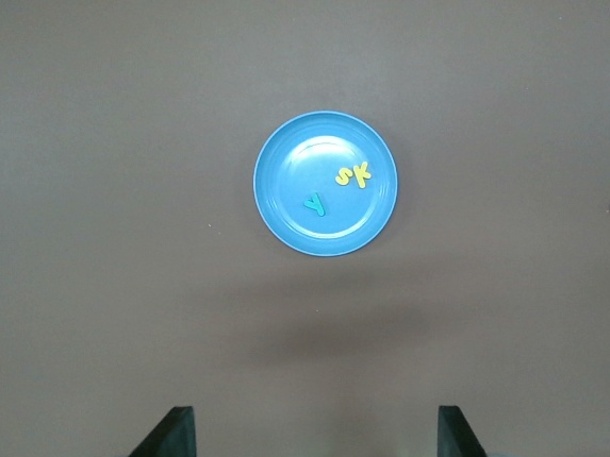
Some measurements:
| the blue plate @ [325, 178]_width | 198 millimetres |
